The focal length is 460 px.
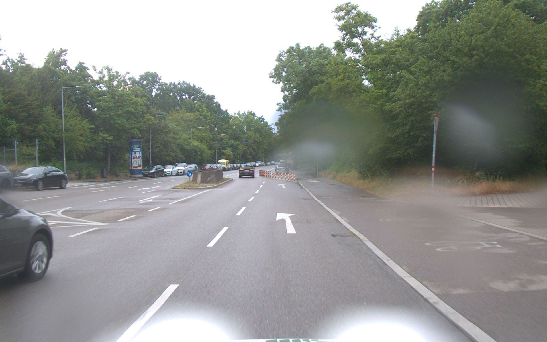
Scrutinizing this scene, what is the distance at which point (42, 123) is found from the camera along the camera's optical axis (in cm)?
4137

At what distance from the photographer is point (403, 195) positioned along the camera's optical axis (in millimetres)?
21759

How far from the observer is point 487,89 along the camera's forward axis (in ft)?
69.1

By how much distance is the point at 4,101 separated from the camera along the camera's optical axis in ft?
126

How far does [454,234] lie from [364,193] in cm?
1501

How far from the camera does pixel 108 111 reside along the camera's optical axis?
174ft

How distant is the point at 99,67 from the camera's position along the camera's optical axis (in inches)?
2058

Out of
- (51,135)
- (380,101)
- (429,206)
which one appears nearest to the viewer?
(429,206)

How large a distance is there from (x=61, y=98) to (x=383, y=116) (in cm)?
3504

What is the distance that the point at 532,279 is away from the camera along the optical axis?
602cm

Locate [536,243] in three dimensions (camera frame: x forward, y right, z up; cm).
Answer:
(843, 473, -131)

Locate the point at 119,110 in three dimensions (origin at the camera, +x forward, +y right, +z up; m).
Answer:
(52.31, -18.00, 6.28)

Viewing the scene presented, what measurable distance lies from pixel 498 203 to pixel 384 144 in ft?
29.6

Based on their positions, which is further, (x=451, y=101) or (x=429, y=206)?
(x=451, y=101)

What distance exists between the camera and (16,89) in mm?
41631

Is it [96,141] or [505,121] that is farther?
[96,141]

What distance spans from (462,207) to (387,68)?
41.5 feet

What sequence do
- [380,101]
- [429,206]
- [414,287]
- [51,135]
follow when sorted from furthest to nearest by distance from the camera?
[51,135]
[380,101]
[429,206]
[414,287]

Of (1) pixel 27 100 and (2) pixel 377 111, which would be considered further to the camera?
(1) pixel 27 100

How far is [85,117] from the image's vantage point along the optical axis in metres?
50.4

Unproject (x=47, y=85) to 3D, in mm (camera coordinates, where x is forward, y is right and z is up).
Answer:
(45693, -22879, 7857)

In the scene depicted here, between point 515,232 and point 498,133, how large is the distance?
40.9 feet

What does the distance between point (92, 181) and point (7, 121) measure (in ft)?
26.9
